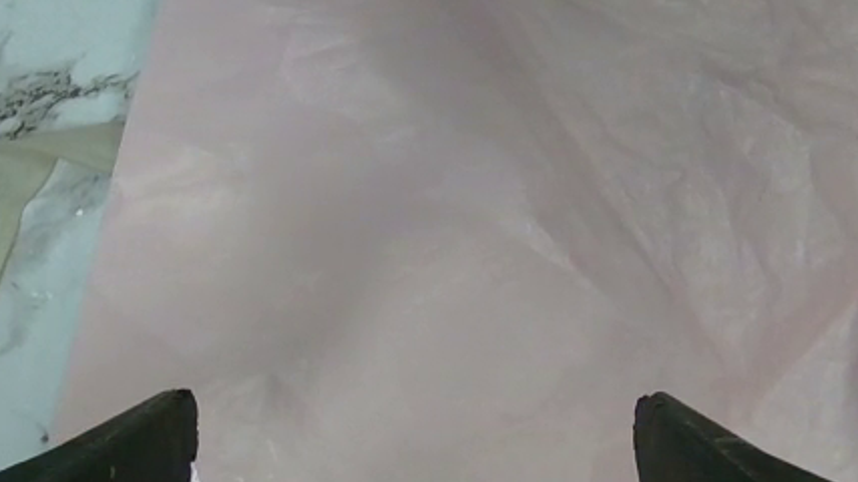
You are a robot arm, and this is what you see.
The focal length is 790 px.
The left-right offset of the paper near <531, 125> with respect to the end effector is 3.6 cm to the right.
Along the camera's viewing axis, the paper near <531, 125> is 27.4 cm out.
